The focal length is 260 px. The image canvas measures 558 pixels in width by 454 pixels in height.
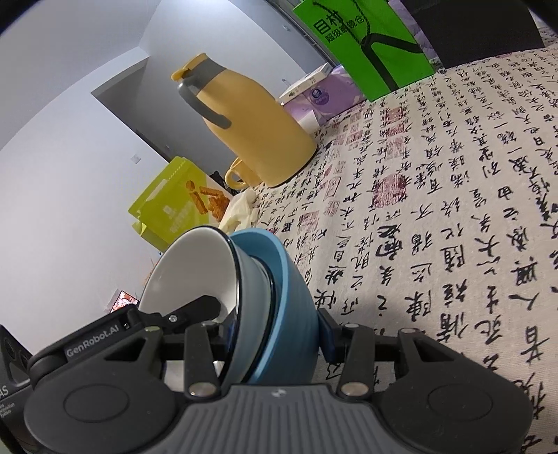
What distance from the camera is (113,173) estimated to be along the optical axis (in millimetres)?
2143

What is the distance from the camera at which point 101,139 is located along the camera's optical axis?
2.06 meters

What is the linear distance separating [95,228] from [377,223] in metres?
2.52

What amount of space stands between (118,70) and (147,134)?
147.8 centimetres

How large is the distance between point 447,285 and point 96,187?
8.996ft

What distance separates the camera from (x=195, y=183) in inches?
21.56

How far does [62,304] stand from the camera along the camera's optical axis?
1.65 m

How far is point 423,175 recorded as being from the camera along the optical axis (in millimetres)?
241

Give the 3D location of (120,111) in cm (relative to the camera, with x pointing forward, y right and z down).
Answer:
(322.7, -263.6, -231.6)

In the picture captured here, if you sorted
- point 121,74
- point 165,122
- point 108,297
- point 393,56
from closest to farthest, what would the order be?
point 393,56, point 108,297, point 121,74, point 165,122

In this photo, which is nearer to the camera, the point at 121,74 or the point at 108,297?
the point at 108,297

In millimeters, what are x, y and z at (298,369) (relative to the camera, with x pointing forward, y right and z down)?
(100, 8, 49)

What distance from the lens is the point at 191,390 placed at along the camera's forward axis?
0.183 ft

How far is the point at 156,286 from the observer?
15.8cm

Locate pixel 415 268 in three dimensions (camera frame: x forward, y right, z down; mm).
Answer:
(188, 109, 13)

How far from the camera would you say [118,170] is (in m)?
2.19

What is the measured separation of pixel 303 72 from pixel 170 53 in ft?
5.79

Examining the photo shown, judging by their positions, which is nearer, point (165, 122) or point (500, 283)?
point (500, 283)

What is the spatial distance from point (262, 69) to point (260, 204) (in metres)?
2.64

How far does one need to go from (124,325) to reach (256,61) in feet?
9.94

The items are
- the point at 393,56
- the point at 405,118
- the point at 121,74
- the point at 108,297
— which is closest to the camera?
the point at 405,118

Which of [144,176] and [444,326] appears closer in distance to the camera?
[444,326]

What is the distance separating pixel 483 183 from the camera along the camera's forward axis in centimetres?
17.5
